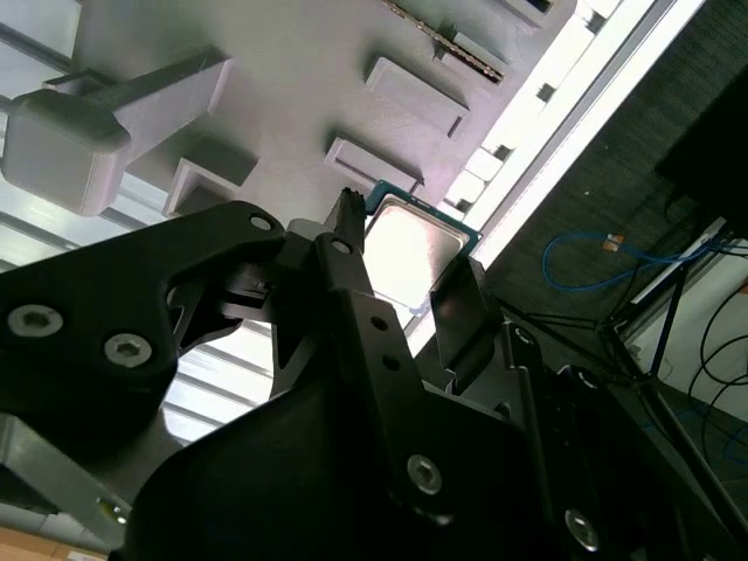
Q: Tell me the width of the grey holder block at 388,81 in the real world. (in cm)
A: around 1.7 centimetres
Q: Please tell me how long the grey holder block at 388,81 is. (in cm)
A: around 5.7 centimetres
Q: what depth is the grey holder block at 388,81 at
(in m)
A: around 0.241 metres
